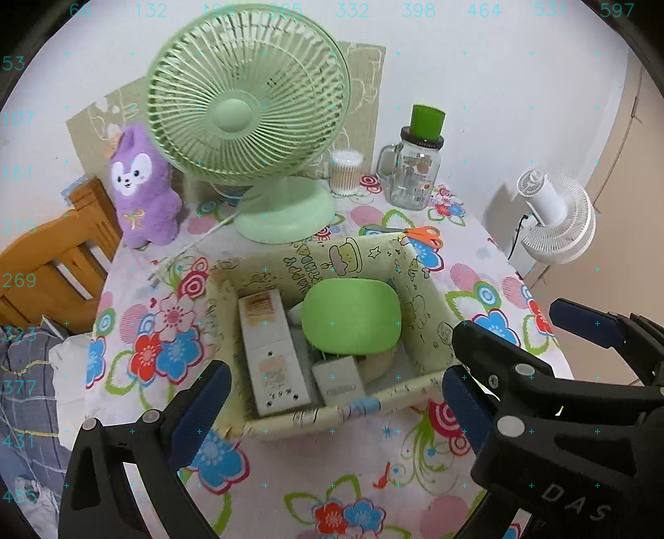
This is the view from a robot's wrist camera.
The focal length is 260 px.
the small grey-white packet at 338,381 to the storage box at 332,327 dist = 5cm
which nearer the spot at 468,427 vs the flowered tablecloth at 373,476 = The spot at 468,427
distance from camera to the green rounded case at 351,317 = 23cm
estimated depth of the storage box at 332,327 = 23cm
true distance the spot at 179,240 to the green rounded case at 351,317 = 33cm
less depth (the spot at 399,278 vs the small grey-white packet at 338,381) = The small grey-white packet at 338,381
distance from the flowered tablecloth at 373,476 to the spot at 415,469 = 4cm
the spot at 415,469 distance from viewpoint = 20cm
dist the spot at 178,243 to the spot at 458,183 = 68cm
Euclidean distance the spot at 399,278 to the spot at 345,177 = 25cm
